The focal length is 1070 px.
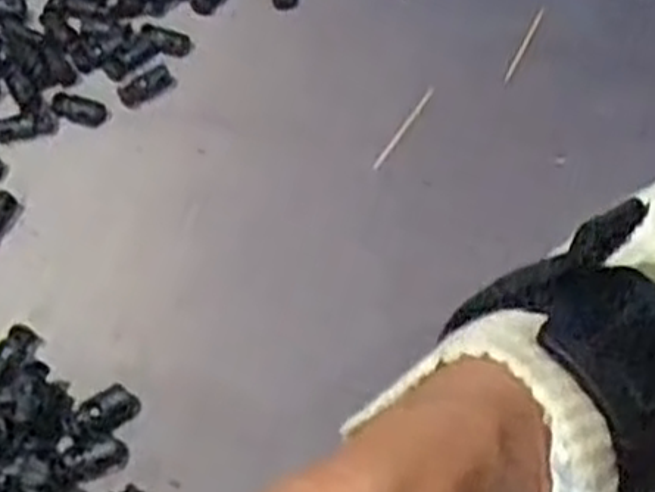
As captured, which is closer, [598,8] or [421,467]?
[421,467]

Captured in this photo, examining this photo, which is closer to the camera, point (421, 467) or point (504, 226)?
point (421, 467)

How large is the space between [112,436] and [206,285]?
79 mm

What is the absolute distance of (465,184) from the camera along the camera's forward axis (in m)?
0.525

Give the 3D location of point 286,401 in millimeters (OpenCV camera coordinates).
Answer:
(-16, 62, 446)

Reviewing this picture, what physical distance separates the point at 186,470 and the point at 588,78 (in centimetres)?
30.0

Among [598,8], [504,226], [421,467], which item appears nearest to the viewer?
[421,467]

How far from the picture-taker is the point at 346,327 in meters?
0.465

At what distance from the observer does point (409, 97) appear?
549mm

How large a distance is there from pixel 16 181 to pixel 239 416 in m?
0.168

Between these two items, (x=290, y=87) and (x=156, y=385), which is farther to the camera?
(x=290, y=87)

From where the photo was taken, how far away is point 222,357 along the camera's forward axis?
457 millimetres

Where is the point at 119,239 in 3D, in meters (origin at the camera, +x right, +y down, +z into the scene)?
(-0.095, -0.004, 0.500)

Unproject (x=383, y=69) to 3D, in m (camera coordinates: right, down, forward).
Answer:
(0.030, -0.094, 0.564)

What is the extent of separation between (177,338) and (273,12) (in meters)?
0.212

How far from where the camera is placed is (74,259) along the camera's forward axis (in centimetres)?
49.2

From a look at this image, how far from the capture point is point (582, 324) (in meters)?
0.232

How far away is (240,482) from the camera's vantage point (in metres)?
0.430

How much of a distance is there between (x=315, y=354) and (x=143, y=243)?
0.101 meters

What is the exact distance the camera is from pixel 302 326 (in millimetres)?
466

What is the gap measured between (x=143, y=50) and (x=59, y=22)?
54mm

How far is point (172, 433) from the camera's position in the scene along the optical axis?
1.445ft

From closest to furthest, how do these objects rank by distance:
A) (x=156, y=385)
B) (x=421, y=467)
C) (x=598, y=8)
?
(x=421, y=467)
(x=156, y=385)
(x=598, y=8)
